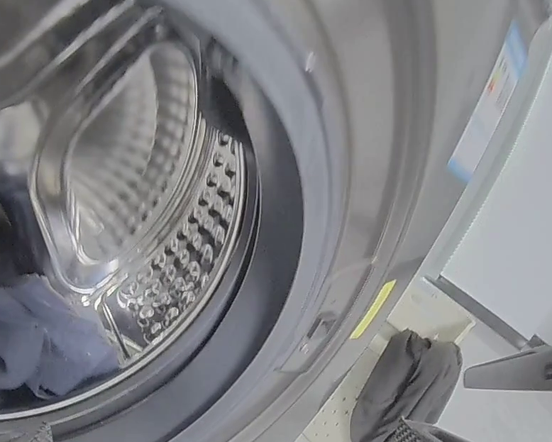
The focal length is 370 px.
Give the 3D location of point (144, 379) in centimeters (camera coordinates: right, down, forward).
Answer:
(-10.3, 12.7, 26.6)

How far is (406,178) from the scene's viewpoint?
22.4 cm

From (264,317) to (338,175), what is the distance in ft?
0.336

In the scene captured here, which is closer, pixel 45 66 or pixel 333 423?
pixel 45 66

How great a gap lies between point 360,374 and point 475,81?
1.888 ft

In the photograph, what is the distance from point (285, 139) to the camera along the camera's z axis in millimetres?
154

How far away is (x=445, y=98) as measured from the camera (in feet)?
0.666

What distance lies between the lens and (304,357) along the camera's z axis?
0.270m

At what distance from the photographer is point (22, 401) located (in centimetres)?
22.9

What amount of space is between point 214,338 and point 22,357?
0.149 meters

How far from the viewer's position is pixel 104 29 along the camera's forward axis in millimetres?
322

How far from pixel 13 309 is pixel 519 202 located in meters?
2.477

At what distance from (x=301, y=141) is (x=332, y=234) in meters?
0.069

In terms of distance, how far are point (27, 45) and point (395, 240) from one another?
358mm

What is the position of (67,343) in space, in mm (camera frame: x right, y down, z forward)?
(-169, 101, 262)

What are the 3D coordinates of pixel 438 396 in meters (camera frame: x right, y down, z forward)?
(0.324, 0.331, 0.651)

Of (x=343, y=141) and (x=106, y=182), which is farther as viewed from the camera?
(x=106, y=182)

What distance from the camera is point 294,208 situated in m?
0.184

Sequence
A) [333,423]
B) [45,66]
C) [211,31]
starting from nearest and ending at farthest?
[211,31]
[45,66]
[333,423]

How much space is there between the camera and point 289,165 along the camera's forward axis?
166mm

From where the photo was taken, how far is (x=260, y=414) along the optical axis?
10.91 inches

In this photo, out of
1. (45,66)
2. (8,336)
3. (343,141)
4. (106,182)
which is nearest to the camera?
(343,141)

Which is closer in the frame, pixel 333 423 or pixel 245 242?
pixel 245 242
